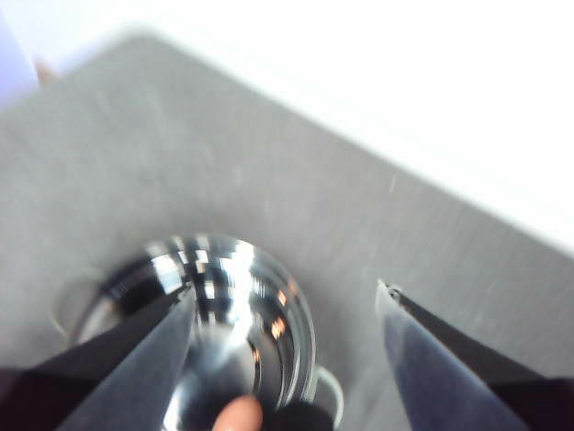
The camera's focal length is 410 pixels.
(1) Which of the egg near x=239, y=417 and the spot at x=223, y=349 is the camera farther from?
Solution: spot at x=223, y=349
(2) Which of the bright steel bowl near x=214, y=300 and the spot at x=132, y=202 is the camera farther from?
Solution: spot at x=132, y=202
(3) Which of the spot at x=288, y=218 and the spot at x=72, y=412 is the camera farther from?
Solution: spot at x=288, y=218
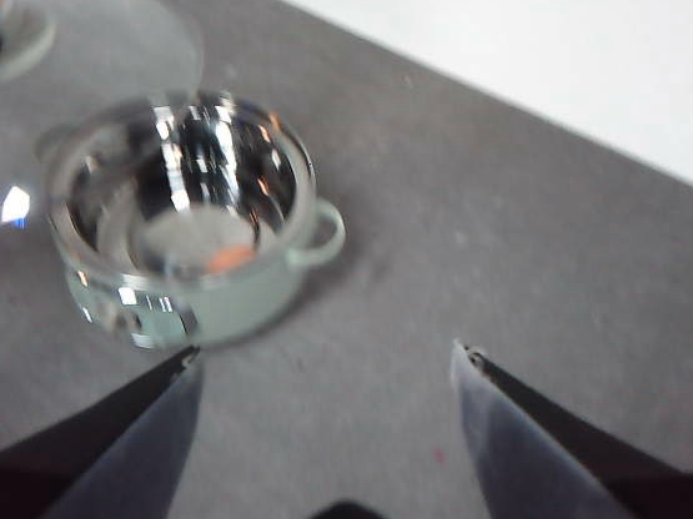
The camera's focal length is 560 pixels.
(4) Which of the spot at x=108, y=145 and the spot at x=420, y=206 is the camera farther from?
Solution: spot at x=420, y=206
(5) Which of the pot near x=199, y=235 and the spot at x=326, y=95 is the camera farther from?
Solution: spot at x=326, y=95
(6) Which of the spot at x=611, y=448 and the spot at x=116, y=76 is the camera farther from?
Solution: spot at x=116, y=76
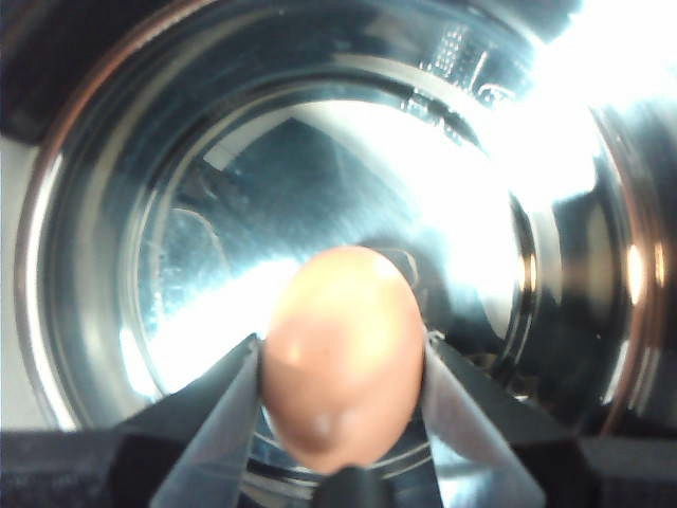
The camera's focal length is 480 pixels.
(7) Which of the spot at x=426, y=255 and the egg near x=342, y=355 is the camera farther from?
Solution: spot at x=426, y=255
(8) Which of the spot at x=315, y=461 and the spot at x=303, y=106 is the camera farther from?
Solution: spot at x=303, y=106
(9) Which of the spot at x=235, y=215 and the spot at x=646, y=170 is the camera farther from?
Solution: spot at x=235, y=215
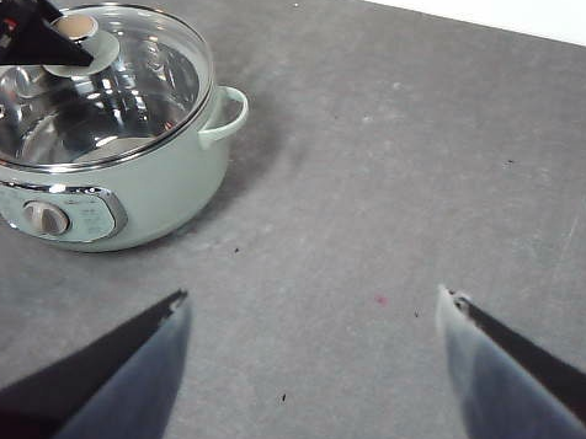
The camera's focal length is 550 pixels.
(10) Which of the spot at x=515, y=138 and the spot at x=372, y=375 is the camera farther from?
Solution: spot at x=515, y=138
(11) Which of the spot at x=400, y=67 and the spot at x=9, y=194 is the camera farther from?
Solution: spot at x=400, y=67
(12) Which of the spot at x=90, y=353 and the pot near x=169, y=201 is the camera farther from?
Solution: pot near x=169, y=201
